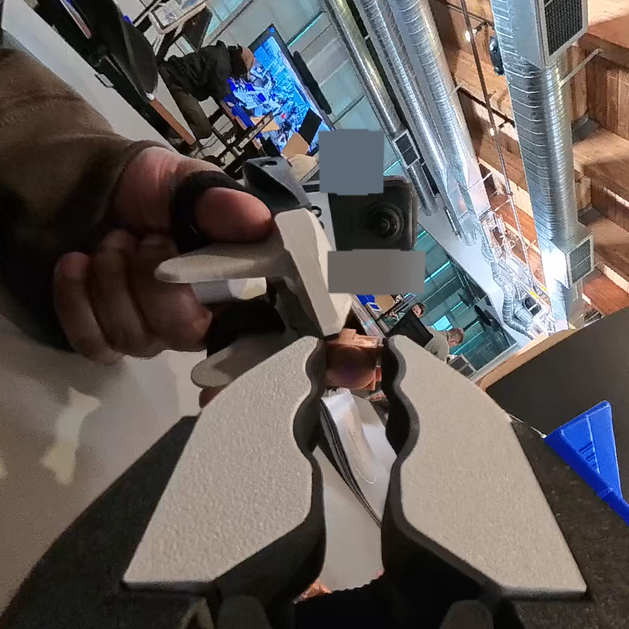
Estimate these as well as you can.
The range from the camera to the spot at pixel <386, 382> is 11.9 cm.
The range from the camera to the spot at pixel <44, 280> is 23.0 cm.
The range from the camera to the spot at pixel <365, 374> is 13.2 cm.
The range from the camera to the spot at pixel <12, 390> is 17.9 cm.
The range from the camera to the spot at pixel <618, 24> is 295.6 cm.
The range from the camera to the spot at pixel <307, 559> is 6.8 cm.
